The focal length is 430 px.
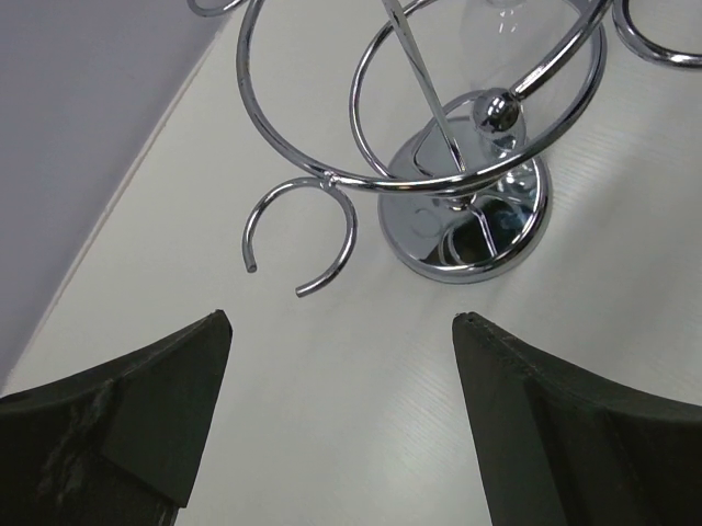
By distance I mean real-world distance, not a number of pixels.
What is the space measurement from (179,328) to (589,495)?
47.4cm

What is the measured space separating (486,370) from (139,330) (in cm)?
48.4

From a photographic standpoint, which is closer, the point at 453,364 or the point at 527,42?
the point at 453,364

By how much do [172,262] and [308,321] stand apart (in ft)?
0.642

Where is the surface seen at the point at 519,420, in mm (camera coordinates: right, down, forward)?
(34, 31, 87)

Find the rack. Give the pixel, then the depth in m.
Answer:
[466,225], 0.354 m

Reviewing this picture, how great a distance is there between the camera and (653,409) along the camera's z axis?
6.3 cm

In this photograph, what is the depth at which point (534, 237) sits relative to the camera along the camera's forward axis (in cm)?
34.1

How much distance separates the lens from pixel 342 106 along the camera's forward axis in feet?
1.469

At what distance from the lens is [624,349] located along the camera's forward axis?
0.312 meters

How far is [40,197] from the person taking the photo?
1.639 ft

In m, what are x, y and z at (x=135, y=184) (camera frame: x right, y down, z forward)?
(-0.281, -0.108, 0.549)

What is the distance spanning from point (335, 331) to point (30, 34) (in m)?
0.410

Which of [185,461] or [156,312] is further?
[156,312]

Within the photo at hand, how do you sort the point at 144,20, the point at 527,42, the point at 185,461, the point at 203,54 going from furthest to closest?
1. the point at 203,54
2. the point at 144,20
3. the point at 527,42
4. the point at 185,461

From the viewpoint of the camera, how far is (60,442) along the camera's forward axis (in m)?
0.076

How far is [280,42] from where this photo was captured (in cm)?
49.9

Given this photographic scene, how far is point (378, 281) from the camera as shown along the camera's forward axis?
0.396 m
